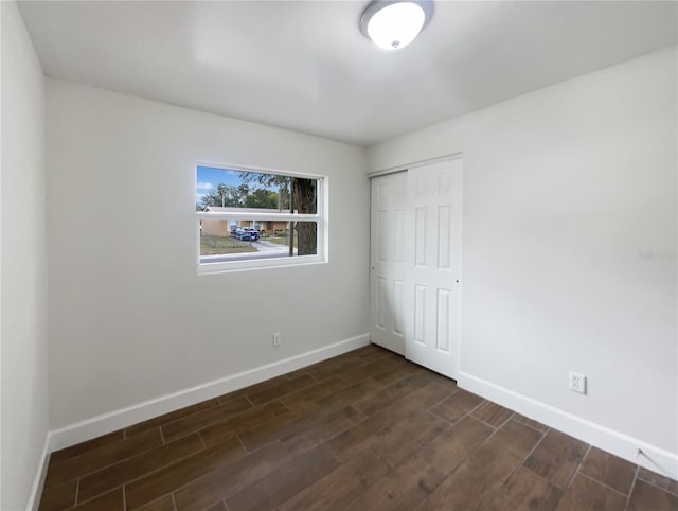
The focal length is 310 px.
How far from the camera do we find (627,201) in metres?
1.80

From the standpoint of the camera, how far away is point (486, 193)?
2449 mm

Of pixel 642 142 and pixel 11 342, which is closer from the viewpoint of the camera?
pixel 11 342

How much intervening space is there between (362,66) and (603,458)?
274 centimetres

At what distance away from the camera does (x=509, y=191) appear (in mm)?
2316

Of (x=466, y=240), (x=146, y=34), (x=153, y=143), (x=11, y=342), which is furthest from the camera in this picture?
(x=466, y=240)

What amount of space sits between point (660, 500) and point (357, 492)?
5.04ft

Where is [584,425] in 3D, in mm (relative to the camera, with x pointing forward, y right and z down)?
(1984, 1595, 1106)

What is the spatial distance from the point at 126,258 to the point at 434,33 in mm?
2322

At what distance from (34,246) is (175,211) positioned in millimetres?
844

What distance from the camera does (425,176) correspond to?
294 cm

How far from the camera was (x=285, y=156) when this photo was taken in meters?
2.86

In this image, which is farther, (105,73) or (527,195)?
(527,195)

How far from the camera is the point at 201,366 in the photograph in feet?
8.09

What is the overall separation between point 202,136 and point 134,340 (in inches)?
63.3

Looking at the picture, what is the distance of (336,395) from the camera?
8.29ft

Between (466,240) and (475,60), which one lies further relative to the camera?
(466,240)

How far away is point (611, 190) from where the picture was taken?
1857mm

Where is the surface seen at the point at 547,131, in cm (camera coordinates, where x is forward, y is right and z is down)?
(210, 143, -85)

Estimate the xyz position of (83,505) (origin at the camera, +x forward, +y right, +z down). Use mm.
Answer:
(1525, -1279, 1247)

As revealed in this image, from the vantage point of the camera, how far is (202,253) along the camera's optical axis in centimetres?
256

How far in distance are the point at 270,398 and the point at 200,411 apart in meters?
0.52

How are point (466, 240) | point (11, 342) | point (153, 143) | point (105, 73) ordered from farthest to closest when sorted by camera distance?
1. point (466, 240)
2. point (153, 143)
3. point (105, 73)
4. point (11, 342)
